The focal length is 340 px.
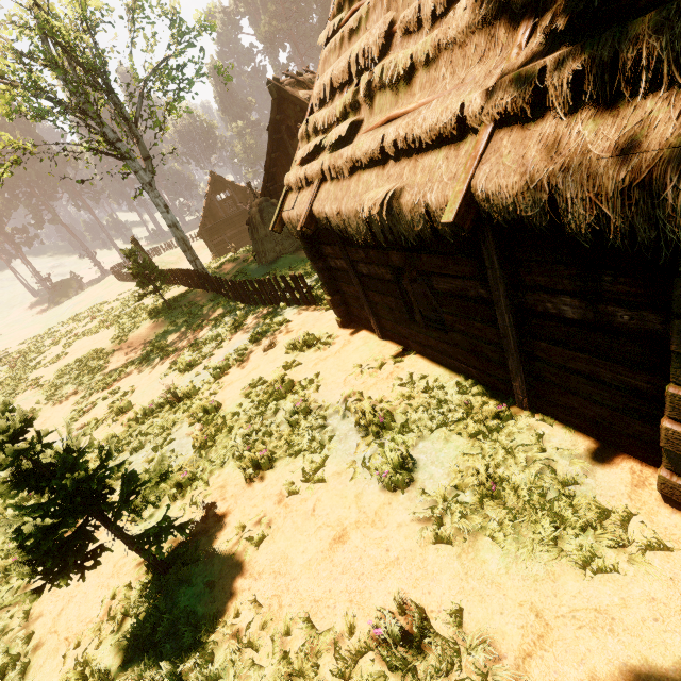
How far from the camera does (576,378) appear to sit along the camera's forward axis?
4.11 meters

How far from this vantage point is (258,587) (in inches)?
184

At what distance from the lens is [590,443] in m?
4.42

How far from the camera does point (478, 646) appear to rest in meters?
3.25

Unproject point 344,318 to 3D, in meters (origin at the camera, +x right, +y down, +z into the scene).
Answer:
(0.11, -0.63, 9.79)

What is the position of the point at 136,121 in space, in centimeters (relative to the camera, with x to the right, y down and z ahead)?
(-992, -1065, 1658)

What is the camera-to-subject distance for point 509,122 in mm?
3141

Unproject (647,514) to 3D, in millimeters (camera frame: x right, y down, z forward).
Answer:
(3231, 1831, 3584)

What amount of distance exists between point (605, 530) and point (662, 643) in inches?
35.6

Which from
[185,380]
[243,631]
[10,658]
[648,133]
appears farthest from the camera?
[185,380]

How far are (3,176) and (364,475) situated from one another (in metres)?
19.4

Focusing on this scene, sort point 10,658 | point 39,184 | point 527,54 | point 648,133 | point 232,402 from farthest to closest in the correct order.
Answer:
point 39,184
point 232,402
point 10,658
point 527,54
point 648,133

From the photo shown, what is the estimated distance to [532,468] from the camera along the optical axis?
4391mm

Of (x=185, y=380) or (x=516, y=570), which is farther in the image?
(x=185, y=380)

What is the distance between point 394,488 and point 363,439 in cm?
113

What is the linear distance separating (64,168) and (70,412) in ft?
291

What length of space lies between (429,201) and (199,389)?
9.12 meters

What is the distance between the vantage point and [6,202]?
6412 centimetres

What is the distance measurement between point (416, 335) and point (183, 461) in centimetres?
592

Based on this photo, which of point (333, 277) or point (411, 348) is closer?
point (411, 348)

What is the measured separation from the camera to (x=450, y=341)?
603 cm

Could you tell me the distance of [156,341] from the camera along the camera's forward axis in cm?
1647

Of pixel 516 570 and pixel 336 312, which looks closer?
pixel 516 570
